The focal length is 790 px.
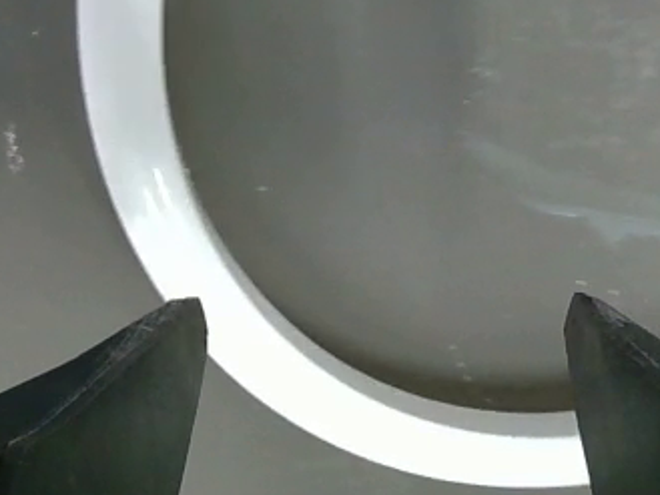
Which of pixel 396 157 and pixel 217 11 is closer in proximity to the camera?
pixel 217 11

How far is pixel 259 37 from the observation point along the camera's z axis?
6.96 inches

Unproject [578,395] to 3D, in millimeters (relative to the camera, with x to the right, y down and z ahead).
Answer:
(45, 27, 140)

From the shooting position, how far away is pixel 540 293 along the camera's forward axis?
225 millimetres

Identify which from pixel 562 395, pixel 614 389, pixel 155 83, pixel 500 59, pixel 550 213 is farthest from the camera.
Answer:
pixel 562 395

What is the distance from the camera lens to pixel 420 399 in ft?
0.74

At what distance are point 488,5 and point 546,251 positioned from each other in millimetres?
73

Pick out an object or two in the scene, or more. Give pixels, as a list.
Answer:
- white ring [121,95]

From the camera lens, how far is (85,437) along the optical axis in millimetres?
96

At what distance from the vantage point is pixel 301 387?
20.7 cm

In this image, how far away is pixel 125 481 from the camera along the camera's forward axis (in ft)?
0.36

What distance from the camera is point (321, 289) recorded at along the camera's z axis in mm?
216

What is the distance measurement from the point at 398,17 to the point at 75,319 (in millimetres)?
115

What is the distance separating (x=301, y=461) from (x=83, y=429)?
0.534 ft

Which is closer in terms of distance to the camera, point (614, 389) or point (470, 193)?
point (614, 389)

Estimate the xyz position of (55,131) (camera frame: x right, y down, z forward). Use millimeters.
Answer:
(-63, -27, 184)

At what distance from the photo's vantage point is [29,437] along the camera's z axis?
85 mm

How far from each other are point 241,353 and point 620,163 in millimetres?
111
